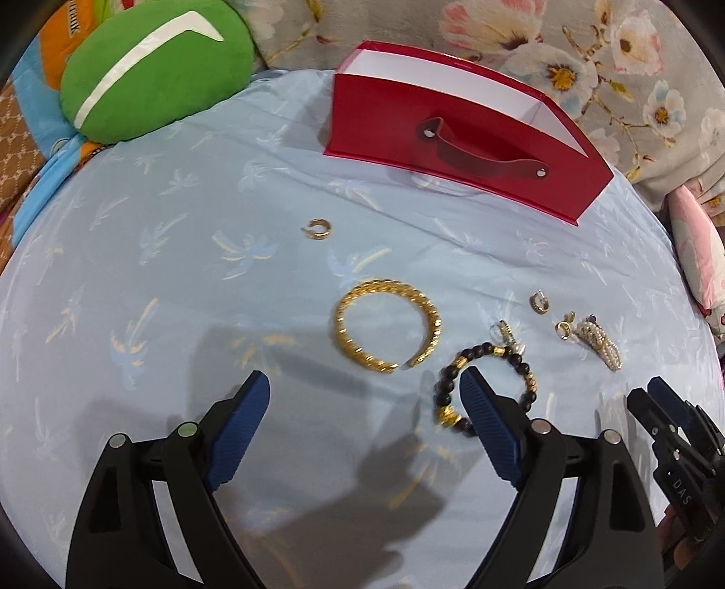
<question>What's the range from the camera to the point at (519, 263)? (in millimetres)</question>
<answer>Roughly 210 millimetres</answer>
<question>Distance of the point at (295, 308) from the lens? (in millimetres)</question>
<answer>Roughly 158 millimetres</answer>
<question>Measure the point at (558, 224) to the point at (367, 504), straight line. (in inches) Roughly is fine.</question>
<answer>Roughly 13 inches</answer>
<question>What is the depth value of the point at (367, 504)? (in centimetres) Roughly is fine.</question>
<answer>Roughly 10 centimetres</answer>
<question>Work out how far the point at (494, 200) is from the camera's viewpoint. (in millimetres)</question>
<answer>Roughly 262 millimetres</answer>
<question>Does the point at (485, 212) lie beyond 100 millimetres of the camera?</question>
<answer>Yep</answer>
